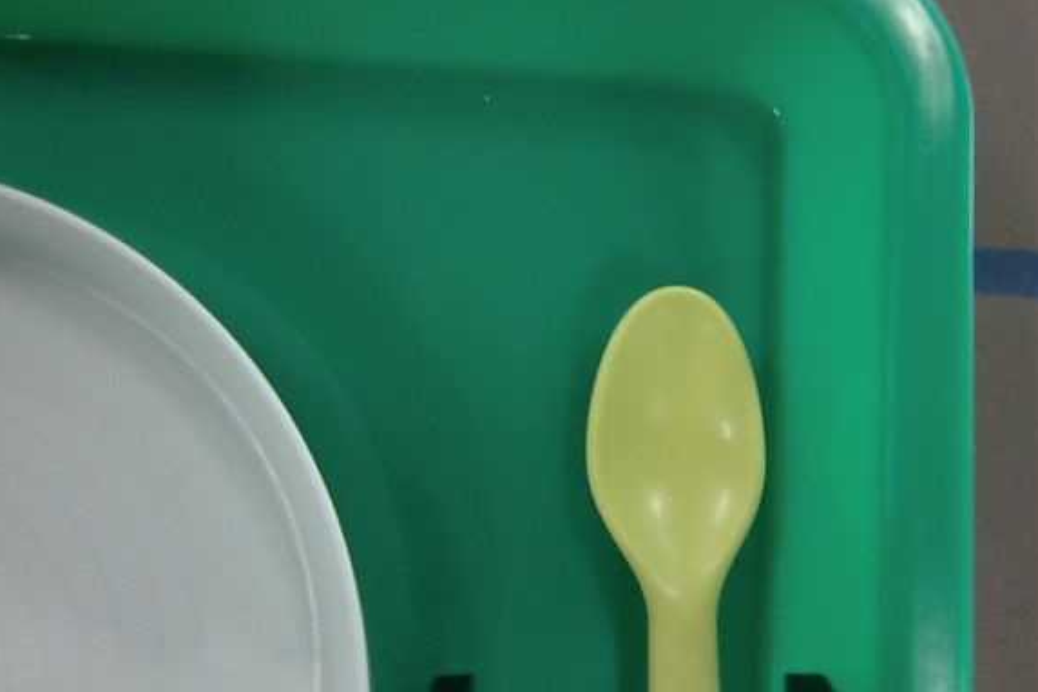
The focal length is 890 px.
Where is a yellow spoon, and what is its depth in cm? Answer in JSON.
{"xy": [672, 421], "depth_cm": 17.0}
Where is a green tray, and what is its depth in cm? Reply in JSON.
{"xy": [419, 120], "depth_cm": 18.5}
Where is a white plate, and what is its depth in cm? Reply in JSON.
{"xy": [169, 557], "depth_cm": 16.7}
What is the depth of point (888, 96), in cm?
16.0
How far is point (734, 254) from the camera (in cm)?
18.5
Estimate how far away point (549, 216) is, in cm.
18.4
